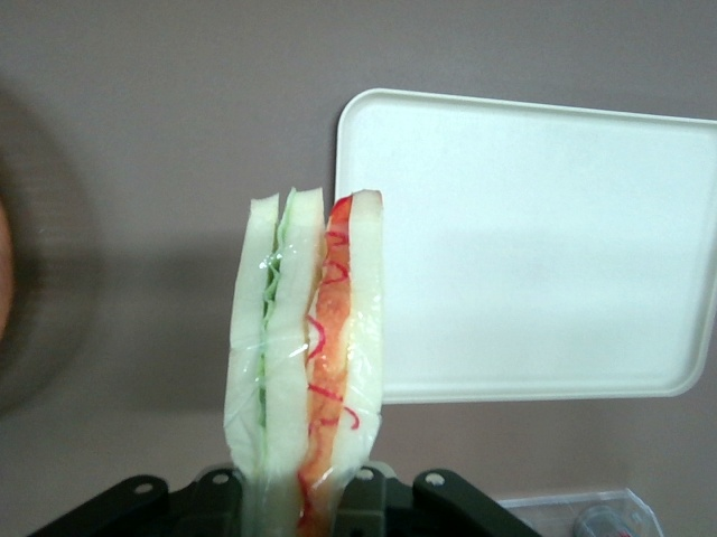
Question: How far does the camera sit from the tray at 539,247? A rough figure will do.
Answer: Approximately 394 millimetres.

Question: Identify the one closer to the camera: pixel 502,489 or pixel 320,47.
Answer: Pixel 320,47.

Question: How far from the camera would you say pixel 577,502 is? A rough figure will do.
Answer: Approximately 447 millimetres.

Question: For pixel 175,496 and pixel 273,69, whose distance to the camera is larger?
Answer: Pixel 273,69.

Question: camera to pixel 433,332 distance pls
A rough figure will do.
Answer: Approximately 391 millimetres.

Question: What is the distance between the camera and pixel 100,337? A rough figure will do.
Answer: Approximately 351 millimetres.

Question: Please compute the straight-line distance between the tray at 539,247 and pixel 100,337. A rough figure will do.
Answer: Approximately 384 millimetres.

